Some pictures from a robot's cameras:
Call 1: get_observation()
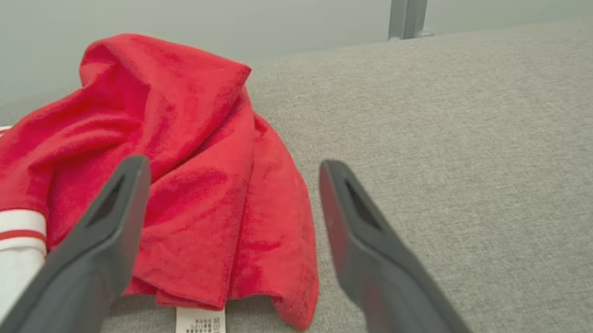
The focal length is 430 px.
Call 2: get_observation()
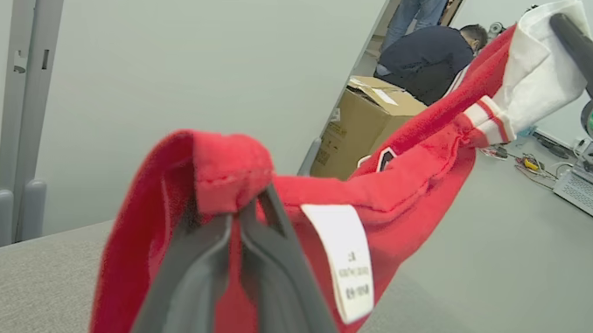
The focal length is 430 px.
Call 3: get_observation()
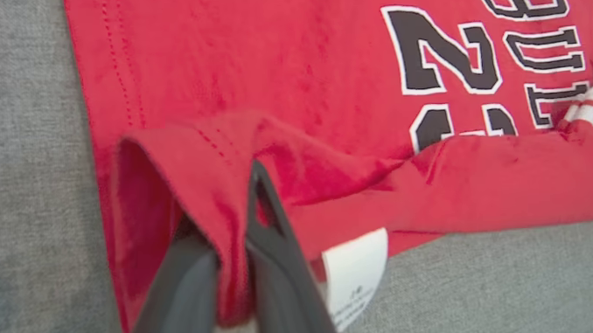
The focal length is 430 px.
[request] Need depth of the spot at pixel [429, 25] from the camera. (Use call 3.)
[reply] Close to 210 millimetres.
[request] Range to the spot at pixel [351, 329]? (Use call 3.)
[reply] About 161 millimetres from the camera.
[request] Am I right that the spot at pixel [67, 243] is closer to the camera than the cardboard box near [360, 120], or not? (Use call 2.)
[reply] Yep
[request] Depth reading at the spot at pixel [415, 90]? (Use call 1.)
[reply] Maybe 361 millimetres.
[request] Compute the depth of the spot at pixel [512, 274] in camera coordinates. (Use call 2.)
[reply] 1625 millimetres or so.
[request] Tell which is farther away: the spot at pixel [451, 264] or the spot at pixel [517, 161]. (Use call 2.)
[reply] The spot at pixel [517, 161], by depth.
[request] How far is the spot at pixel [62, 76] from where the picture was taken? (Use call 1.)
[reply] It's roughly 632 millimetres from the lens.
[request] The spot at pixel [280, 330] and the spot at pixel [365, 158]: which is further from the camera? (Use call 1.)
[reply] That would be the spot at pixel [365, 158].
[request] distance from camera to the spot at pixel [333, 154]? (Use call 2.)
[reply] 1416 millimetres.
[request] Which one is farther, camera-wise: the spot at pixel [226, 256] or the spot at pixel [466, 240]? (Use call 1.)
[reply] The spot at pixel [466, 240] is further away.
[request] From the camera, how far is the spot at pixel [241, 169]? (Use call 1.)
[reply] About 214 millimetres from the camera.
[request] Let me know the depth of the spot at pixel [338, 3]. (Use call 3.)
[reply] 183 millimetres or so.
